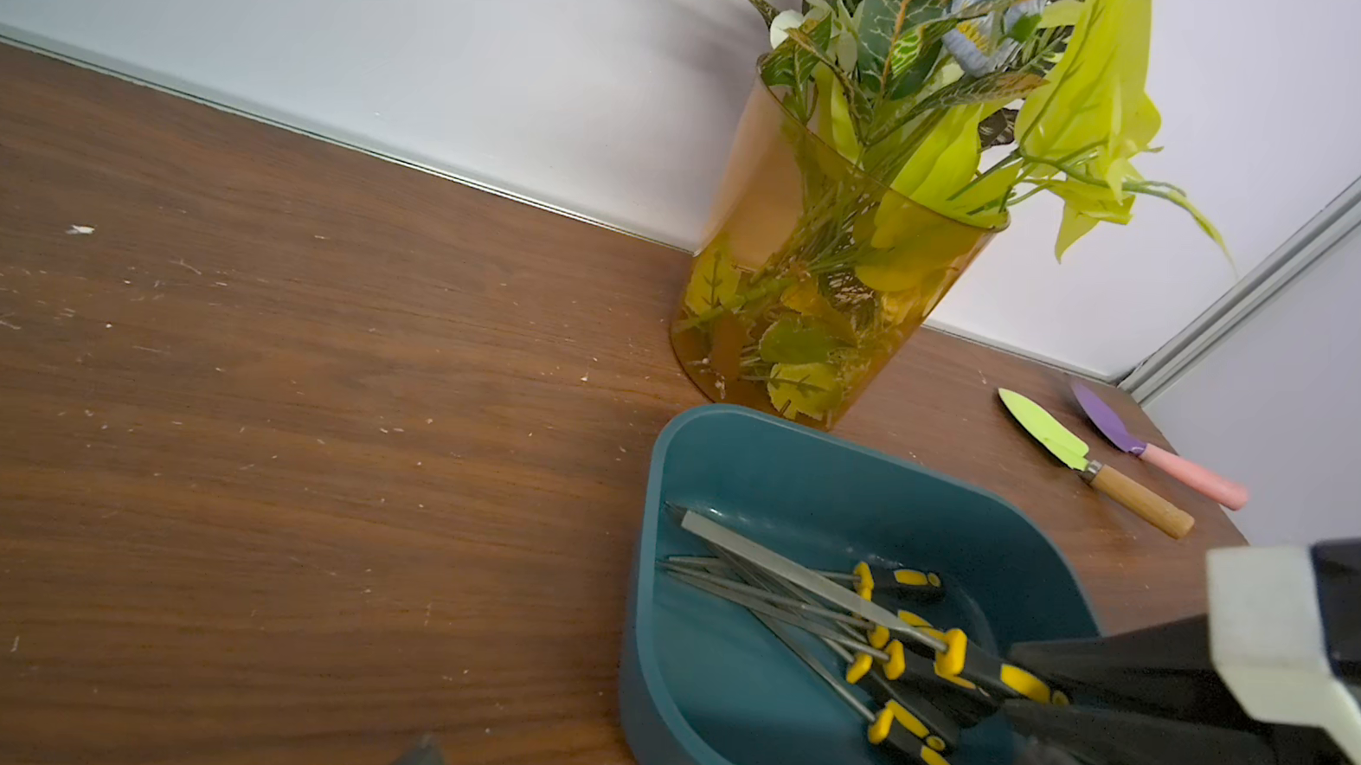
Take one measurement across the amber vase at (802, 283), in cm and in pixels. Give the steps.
Actual size ≈ 14.0 cm
Edges: (711, 224), (900, 347)
Apparent size = √((900 − 711)² + (347 − 224)²) = 225 px
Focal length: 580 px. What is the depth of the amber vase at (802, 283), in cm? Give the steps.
Distance = focal length × actual size ÷ apparent size = 580 × 14.0 ÷ 225 = 36.1 cm
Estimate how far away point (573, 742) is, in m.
0.23
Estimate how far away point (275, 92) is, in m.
0.39
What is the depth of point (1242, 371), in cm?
68.0
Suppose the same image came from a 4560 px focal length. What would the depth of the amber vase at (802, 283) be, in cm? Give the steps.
Distance = focal length × actual size ÷ apparent size = 4560 × 14.0 ÷ 225 = 283.7 cm
